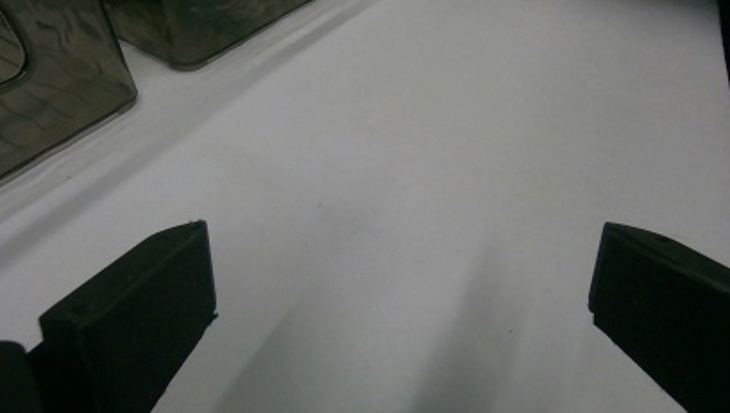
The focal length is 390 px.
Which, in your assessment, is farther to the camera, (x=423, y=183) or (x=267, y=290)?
(x=423, y=183)

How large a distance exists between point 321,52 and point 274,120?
0.064m

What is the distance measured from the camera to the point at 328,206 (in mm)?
153

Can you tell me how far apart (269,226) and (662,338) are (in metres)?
0.117

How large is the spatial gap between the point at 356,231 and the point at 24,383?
0.357ft

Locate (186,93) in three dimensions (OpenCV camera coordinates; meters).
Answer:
(-0.084, -0.053, 0.184)

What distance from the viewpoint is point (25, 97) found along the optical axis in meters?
0.134

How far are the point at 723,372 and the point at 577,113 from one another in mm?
182

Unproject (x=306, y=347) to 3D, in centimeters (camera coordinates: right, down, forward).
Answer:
(-1.8, 4.3, 11.8)

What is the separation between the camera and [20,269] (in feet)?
0.400

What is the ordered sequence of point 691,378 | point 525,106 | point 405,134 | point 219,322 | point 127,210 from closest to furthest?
point 691,378
point 219,322
point 127,210
point 405,134
point 525,106

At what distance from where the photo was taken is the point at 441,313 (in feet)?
0.428

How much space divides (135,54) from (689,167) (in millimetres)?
289

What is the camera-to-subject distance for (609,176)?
18.5 centimetres

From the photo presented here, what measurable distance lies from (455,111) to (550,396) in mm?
136

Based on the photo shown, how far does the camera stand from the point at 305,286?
0.130m

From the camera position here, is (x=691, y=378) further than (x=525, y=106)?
No

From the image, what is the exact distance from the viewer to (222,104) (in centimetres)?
18.2

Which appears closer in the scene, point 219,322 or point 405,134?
point 219,322

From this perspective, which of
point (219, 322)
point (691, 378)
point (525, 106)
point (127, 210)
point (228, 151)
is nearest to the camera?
point (691, 378)

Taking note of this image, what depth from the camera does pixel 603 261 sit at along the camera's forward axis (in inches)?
3.11

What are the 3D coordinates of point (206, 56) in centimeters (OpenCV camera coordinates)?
(-8.0, -7.6, 19.7)

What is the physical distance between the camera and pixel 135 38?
7.65 inches
